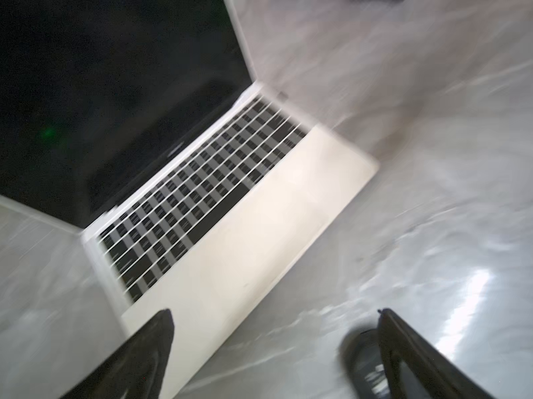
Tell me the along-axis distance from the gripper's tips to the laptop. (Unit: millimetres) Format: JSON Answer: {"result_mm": 200}
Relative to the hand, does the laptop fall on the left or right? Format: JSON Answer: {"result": "left"}
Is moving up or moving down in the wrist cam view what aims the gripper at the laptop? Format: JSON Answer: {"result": "up"}
